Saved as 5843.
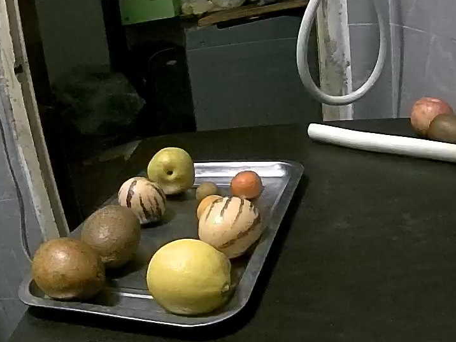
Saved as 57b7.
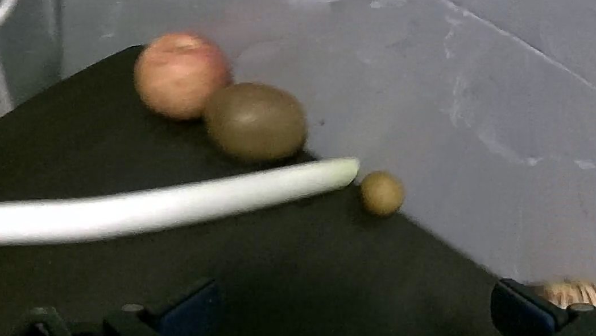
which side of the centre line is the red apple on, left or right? left
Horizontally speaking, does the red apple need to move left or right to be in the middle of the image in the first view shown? left
